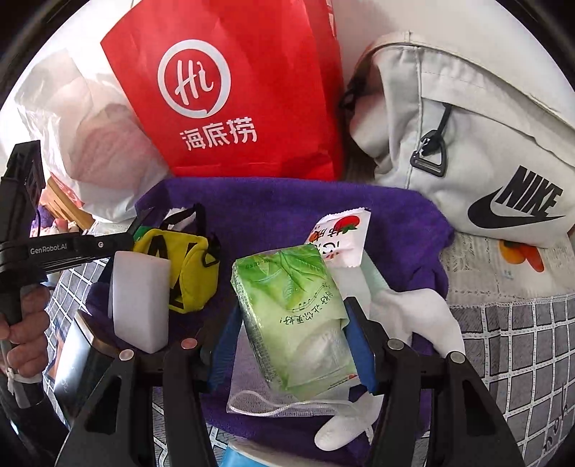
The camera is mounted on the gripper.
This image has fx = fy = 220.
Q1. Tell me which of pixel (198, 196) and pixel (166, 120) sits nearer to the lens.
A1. pixel (166, 120)

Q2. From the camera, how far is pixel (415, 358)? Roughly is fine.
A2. 6 cm

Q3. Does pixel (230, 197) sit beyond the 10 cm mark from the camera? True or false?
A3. true

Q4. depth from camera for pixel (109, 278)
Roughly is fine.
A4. 20 cm

